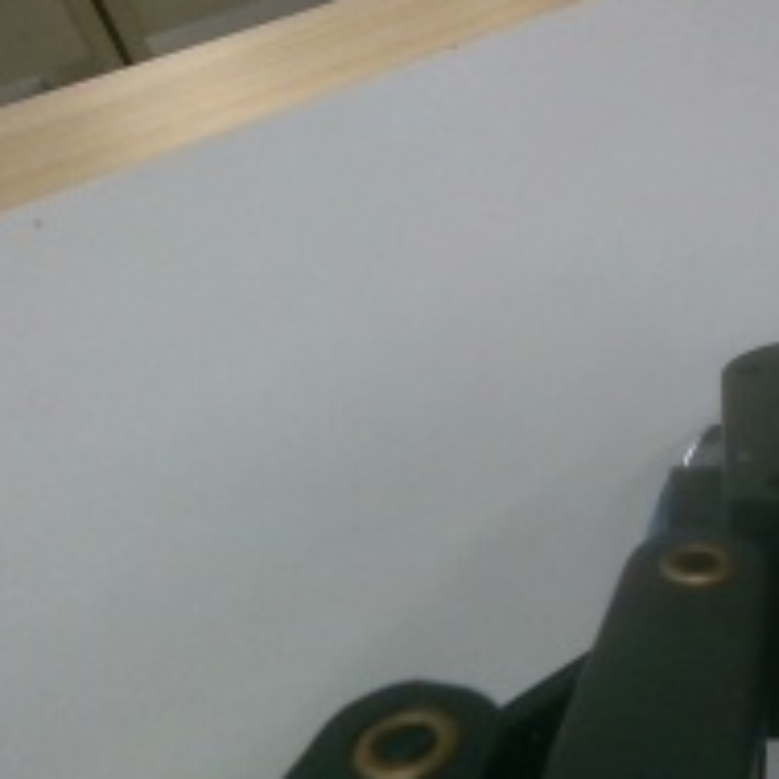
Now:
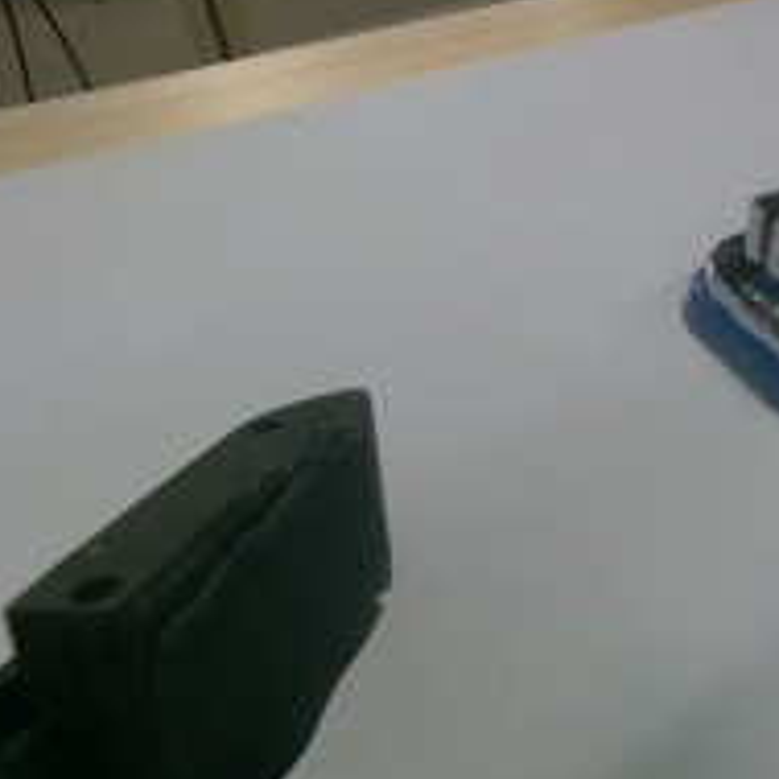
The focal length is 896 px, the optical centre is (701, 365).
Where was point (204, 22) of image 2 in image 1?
[85, 6]
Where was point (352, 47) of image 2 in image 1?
[171, 75]
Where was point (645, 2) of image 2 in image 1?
out of view
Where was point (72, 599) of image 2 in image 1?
on the gripper
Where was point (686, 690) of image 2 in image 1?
out of view
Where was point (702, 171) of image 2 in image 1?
[660, 258]
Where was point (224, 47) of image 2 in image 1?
[115, 33]
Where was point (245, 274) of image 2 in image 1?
out of view
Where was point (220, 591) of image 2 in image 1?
on the gripper
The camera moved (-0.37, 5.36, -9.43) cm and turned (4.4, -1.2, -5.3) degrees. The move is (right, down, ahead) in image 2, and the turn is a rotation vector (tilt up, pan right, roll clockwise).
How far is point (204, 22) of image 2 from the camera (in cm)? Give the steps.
Match in image 1: (85, 6)
Lens distortion: too large to triangulate
Estimated depth ≈ 124.6 cm
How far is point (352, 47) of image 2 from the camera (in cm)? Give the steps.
Match in image 1: (171, 75)
Lens distortion: small
With the camera's turn undone = (171, 75) rotated by (-4.4, 1.2, 5.3) degrees = (233, 107)
Disparity in x = 233 - 352 = -119 px
Pixels from centre = 233 - 701 = -468 px
Depth = (focal length * move right - pixels from centre * move ahead) / disparity = (896 * (-0.37) - (-468) * (-9.43)) / (-119) = (-331.52 - 4413.24) / (-119) = -4744.76 / (-119) = 39.9 cm
